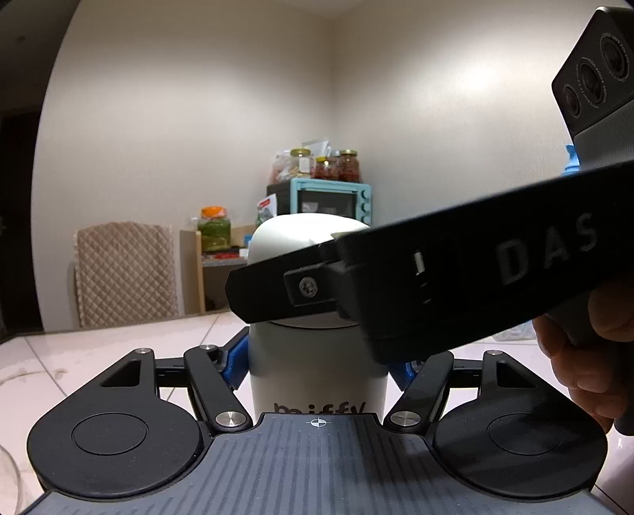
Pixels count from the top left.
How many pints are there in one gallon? There are eight pints in one gallon.
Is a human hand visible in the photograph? Yes, at the right.
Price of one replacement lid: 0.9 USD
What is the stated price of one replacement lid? 0.9 USD
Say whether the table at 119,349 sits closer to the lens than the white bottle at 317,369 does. No
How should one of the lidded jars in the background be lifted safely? By its body, not its lid.
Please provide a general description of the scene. The photograph shows an indoor room with plain, light-coloured walls and a pale tiled surface in the foreground. A gripper is positioned around a white container, and a hand holding a dark device is visible at the right. In the background are a chair with a quilted-pattern back and several jars resting on top of a light blue and black appliance.
